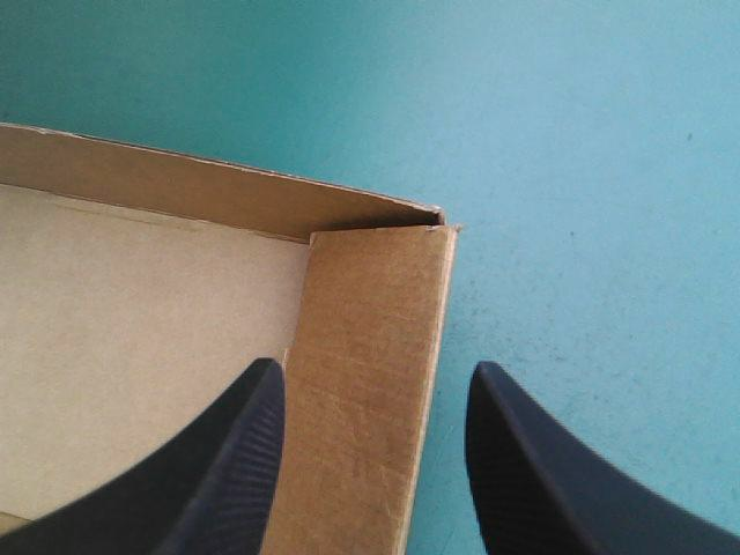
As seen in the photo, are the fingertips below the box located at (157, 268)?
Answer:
yes
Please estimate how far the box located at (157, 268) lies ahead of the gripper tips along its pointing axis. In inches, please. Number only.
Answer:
7.4
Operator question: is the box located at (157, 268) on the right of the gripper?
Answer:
no
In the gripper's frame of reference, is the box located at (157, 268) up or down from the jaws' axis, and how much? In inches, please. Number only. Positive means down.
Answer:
1.9
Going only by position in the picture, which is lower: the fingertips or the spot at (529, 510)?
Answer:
the spot at (529, 510)
